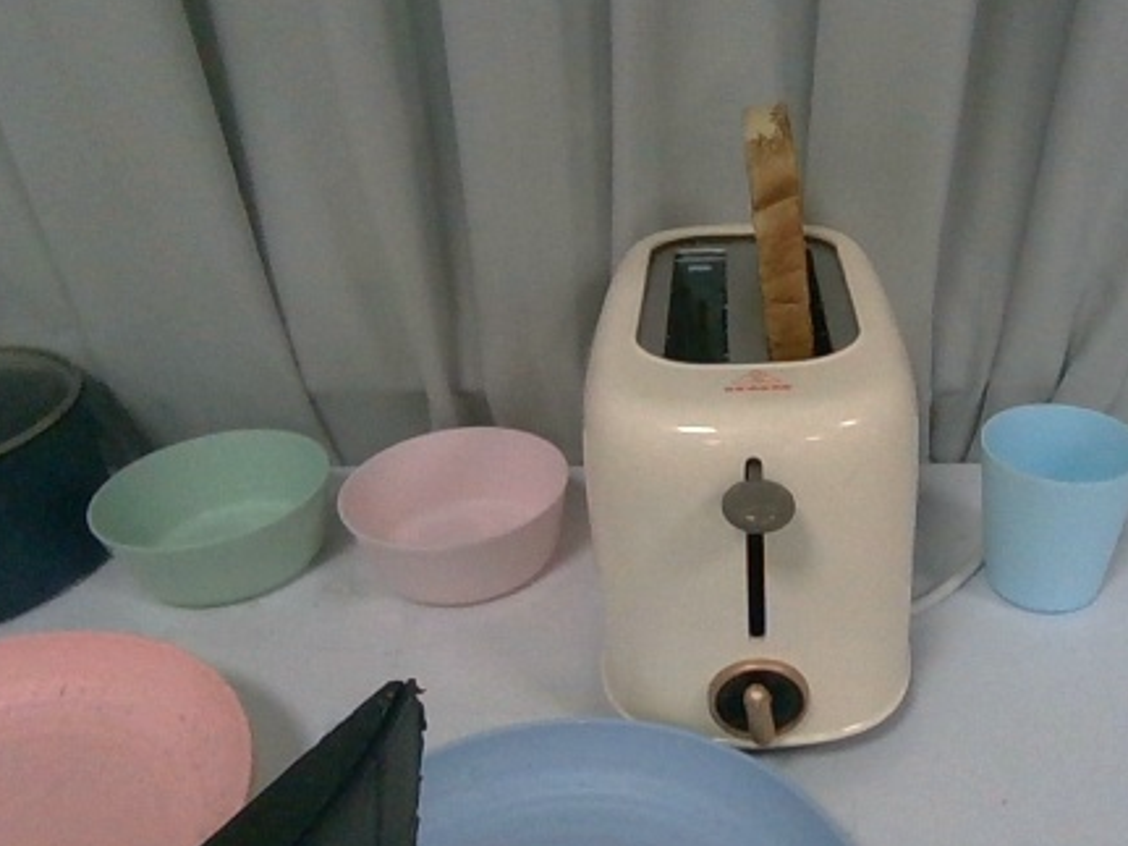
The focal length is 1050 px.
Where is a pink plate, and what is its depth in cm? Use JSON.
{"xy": [58, 766], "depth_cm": 43.7}
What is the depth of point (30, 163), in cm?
51.5
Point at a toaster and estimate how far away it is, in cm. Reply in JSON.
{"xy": [752, 480], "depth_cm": 36.0}
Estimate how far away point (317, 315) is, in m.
0.584
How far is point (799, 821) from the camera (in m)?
0.383
